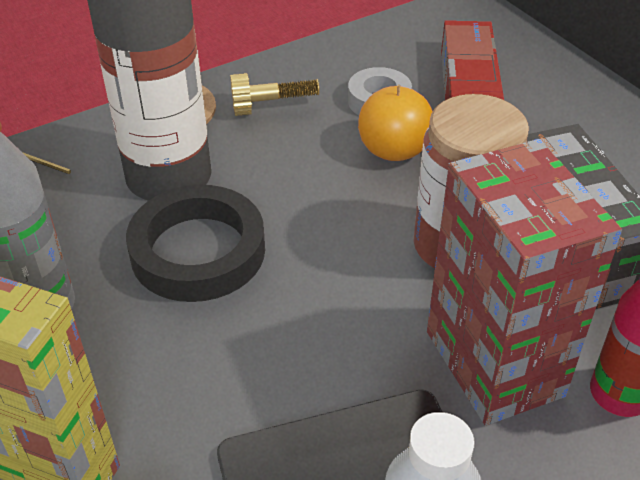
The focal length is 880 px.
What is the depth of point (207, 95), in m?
0.854
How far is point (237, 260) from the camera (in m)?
0.669
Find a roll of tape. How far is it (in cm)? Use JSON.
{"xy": [199, 276], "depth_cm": 65.7}
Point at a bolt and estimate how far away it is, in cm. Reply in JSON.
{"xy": [266, 92], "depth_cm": 82.4}
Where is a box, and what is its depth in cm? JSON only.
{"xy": [517, 277], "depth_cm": 48.8}
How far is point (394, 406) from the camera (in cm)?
59.3
